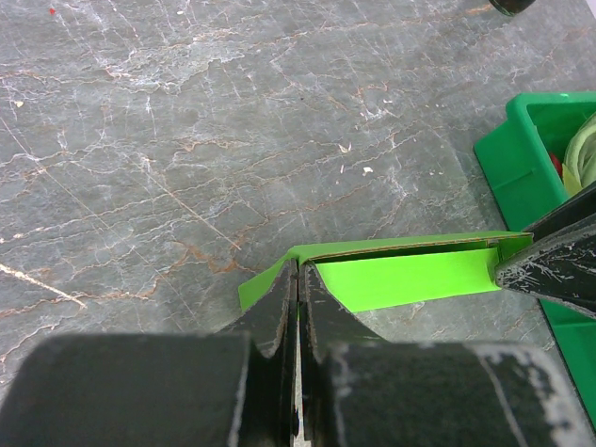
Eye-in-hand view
Question: what is distance of the point at [85, 276] to the camera
Answer: roughly 197 millimeters

Question: I want to know how far the point at [38, 70] is from the camera.
Answer: roughly 222 millimeters

Question: What is the distance between the camera and the point at [148, 146]?
Answer: roughly 232 millimeters

